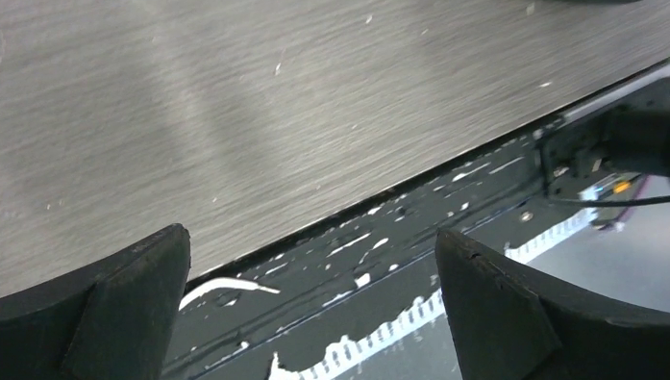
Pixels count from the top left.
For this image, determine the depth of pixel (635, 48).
16.8 inches
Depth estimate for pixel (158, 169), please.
10.3 inches
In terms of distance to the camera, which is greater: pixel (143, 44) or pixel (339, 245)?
Pixel (339, 245)
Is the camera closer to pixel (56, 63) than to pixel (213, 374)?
Yes
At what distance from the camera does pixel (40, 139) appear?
9.1 inches
